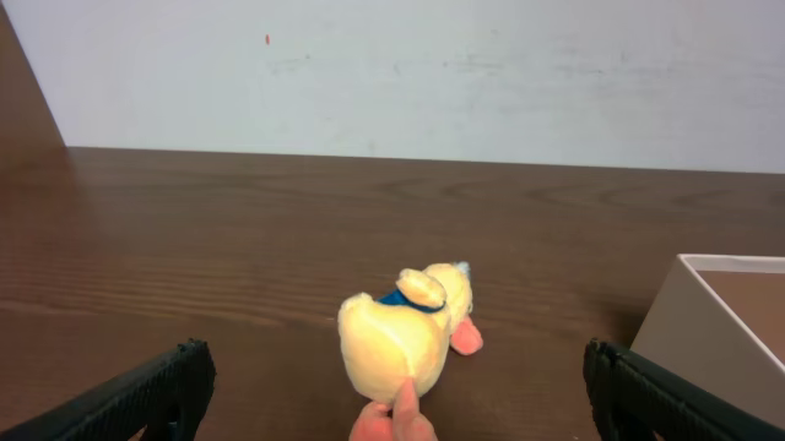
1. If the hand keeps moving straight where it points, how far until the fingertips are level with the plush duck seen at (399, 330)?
Roughly 11.3 centimeters.
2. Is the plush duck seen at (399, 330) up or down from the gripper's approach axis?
Down.
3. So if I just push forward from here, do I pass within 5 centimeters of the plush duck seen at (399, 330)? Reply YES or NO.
NO.
